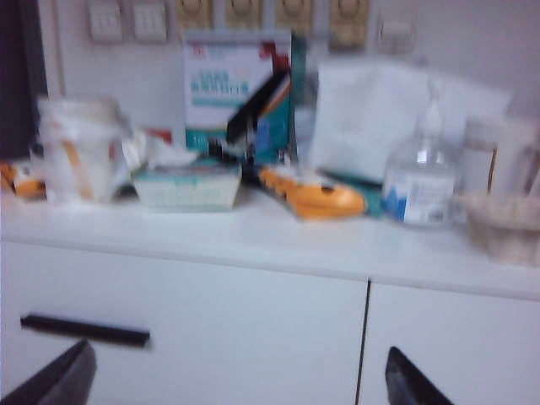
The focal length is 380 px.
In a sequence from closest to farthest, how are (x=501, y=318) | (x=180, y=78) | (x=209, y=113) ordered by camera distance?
(x=501, y=318)
(x=209, y=113)
(x=180, y=78)

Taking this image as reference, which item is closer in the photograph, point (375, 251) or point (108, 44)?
point (375, 251)

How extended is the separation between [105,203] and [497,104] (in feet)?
1.800

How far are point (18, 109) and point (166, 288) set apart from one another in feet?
3.173

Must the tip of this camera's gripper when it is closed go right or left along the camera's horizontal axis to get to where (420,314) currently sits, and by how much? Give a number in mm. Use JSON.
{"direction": "right", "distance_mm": 143}

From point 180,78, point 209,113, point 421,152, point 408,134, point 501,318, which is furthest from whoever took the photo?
point 180,78

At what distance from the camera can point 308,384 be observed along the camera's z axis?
1.295ft

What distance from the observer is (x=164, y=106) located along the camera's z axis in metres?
1.045

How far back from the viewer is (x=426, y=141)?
43.2 cm

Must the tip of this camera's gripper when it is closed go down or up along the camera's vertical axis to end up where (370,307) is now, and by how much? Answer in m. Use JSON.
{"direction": "down", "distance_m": 0.063}

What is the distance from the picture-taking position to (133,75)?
3.397 feet

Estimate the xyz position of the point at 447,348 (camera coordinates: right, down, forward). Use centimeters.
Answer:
(16.0, 13.7, 35.8)

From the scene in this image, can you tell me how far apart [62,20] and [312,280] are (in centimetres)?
105.4

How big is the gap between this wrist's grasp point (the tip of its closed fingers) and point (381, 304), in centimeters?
29.0

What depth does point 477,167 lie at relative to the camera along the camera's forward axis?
1.557 ft

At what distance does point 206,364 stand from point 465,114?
18.55 inches

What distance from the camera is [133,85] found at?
1.044 metres

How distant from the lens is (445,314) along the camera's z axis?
1.148 feet

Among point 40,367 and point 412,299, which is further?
point 40,367

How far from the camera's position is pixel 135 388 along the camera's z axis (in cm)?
43.9

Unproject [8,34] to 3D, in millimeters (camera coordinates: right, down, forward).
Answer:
(-707, -444, 1015)

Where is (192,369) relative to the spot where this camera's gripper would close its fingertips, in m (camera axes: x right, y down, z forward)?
(-0.080, 0.146, 0.322)

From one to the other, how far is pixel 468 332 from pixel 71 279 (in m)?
0.403

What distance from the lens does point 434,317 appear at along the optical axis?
352mm

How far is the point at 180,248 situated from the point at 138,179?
11.8cm

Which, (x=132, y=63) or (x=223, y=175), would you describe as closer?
(x=223, y=175)

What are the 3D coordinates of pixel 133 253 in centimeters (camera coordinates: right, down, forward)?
(-14.5, 5.4, 39.5)
